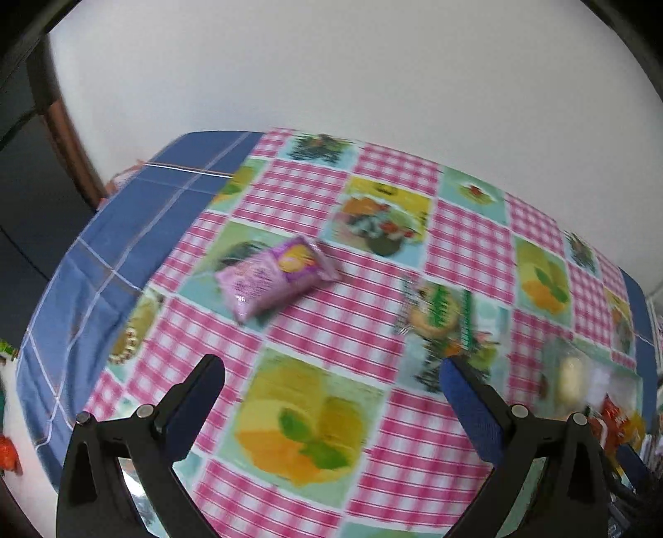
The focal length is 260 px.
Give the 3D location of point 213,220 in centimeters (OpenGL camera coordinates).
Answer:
(-15.3, 8.4, -30.2)

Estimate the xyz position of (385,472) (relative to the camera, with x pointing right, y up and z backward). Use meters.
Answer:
(0.045, -0.155, -0.165)

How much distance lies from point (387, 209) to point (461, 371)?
25.0cm

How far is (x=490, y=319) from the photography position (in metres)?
0.235

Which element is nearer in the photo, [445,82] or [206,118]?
[445,82]

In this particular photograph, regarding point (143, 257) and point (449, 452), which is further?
point (143, 257)

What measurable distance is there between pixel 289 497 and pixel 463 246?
1.049 feet

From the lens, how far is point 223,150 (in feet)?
1.323

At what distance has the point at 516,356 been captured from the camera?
0.213 m

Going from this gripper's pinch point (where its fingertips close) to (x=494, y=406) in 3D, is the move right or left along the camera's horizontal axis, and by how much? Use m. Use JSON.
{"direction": "right", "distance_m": 0.055}

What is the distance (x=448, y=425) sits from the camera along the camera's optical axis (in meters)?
0.183

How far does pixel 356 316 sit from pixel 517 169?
346 millimetres

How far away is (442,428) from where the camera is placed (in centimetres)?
18.2

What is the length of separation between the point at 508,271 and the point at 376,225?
178mm

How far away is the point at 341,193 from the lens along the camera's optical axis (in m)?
0.315

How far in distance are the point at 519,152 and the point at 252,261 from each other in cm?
40.5

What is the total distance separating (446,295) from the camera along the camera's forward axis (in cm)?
22.6

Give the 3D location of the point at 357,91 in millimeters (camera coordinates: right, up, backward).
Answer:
(42, 294, -305)

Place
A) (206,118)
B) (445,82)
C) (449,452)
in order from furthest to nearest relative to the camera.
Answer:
(206,118)
(445,82)
(449,452)

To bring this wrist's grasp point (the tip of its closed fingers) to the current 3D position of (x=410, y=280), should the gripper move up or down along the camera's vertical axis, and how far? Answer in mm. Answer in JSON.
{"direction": "up", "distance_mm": 39}

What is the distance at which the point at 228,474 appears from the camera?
0.158m

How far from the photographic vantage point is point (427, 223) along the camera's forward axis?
29.2 centimetres

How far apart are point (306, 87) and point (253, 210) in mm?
236

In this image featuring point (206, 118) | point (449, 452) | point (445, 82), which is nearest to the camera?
point (449, 452)

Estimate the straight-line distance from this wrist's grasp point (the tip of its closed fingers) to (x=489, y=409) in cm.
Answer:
8.5

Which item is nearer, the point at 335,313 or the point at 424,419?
the point at 424,419

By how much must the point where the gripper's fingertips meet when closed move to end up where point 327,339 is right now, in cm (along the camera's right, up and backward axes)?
(-0.3, -1.5, -9.6)
